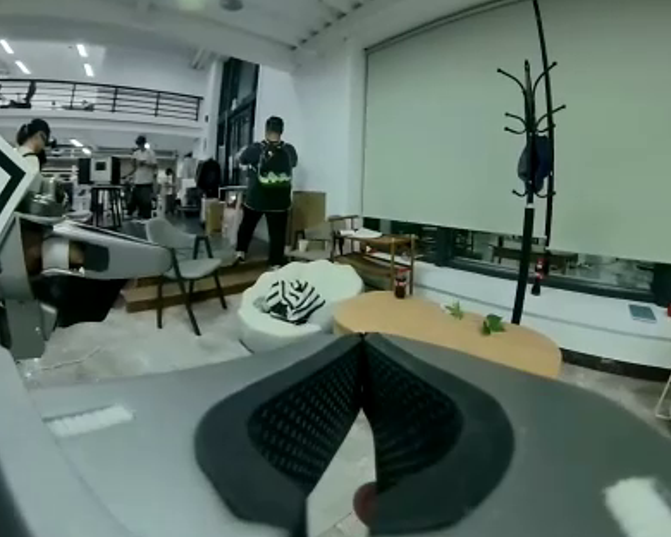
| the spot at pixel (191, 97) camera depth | 5.49 m |
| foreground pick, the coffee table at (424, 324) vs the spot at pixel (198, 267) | The coffee table at (424, 324) |
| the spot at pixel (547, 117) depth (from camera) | 1.09 m |
